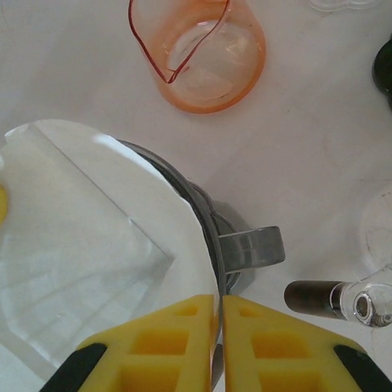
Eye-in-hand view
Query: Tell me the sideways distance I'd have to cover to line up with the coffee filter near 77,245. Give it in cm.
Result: Left by 5.8 cm
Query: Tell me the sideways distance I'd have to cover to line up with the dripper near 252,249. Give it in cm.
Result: Right by 1.2 cm
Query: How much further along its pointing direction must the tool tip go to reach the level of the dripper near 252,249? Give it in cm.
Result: 2.6 cm
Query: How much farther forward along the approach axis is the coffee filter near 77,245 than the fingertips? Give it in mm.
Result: 39 mm
